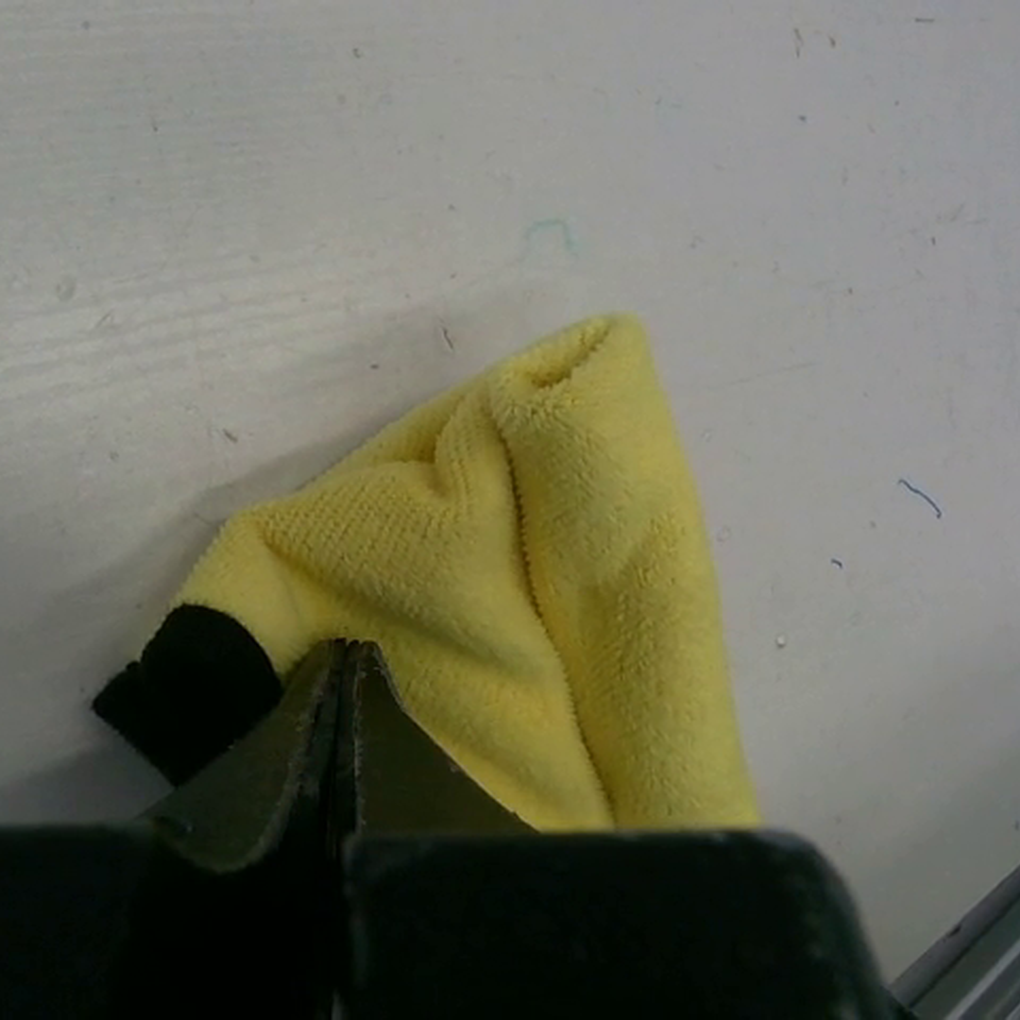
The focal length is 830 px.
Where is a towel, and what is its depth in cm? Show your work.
Position in the image: (513, 540)
Endpoints: (128, 668), (709, 564)
Apparent size = sqrt((709 - 128)^2 + (668 - 564)^2) = 590 px
Actual size ≈ 10.4 cm
Distance = focal length * actual size / apparent size = 830 * 10.4 / 590 = 14.6 cm
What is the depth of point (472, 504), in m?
0.140
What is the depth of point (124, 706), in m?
0.133
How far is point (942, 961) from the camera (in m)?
0.253
